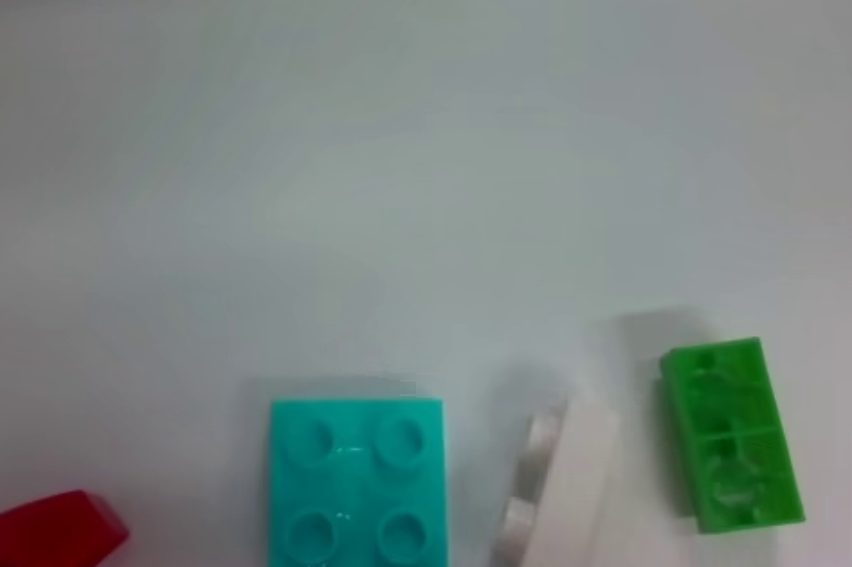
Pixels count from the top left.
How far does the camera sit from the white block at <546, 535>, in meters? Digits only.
0.189

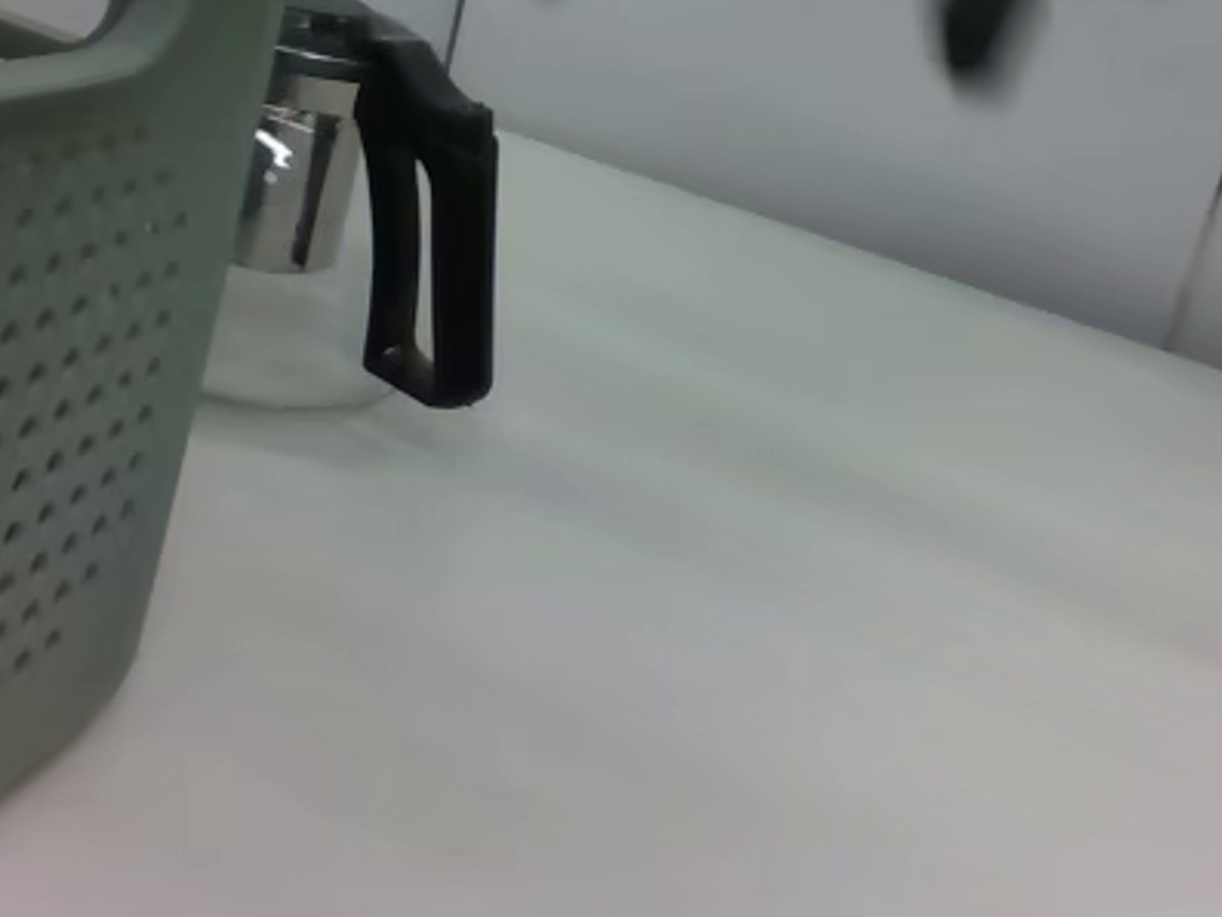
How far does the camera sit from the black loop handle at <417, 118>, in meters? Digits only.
0.543

